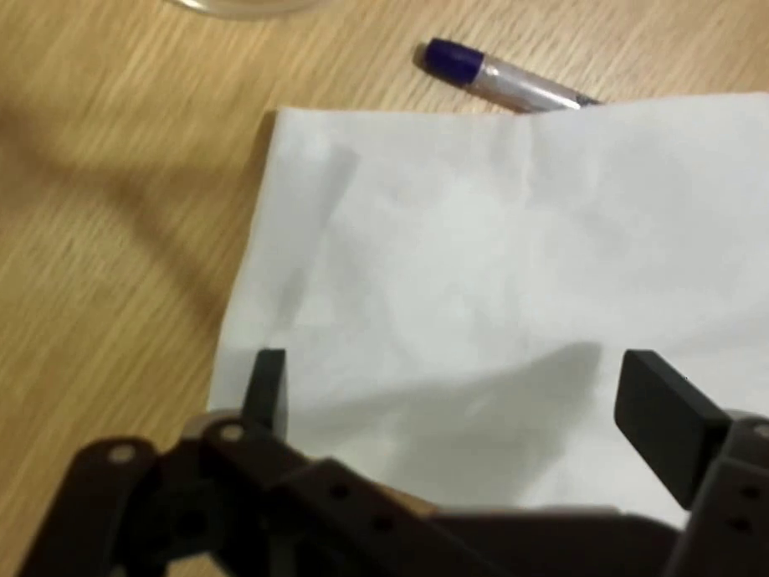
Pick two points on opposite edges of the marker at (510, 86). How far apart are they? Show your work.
True span ≈ 4.3 cm
Opposite edges: (424, 50), (564, 108)
Apparent span = √((564 - 424)² + (108 - 50)²) = 152 px
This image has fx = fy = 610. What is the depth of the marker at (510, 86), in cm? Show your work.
Depth = focal length · true span / apparent span = 610 · 4.3 / 152 = 17.3 cm
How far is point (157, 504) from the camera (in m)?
0.109
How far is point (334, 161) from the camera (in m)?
0.169
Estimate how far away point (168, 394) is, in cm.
18.3
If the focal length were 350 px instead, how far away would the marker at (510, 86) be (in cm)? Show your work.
Depth = focal length · true span / apparent span = 350 · 4.3 / 152 = 9.9 cm
